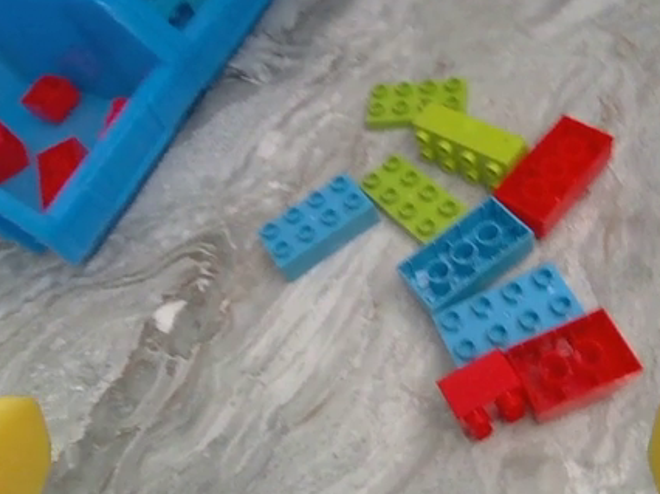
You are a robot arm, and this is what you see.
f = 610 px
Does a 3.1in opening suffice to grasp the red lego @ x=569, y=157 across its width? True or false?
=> True
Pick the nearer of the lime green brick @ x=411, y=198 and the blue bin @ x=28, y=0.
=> The lime green brick
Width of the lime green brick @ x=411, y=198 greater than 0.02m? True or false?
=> True
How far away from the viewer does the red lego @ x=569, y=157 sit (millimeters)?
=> ~319mm
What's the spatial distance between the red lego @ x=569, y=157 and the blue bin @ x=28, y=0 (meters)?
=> ~0.370m
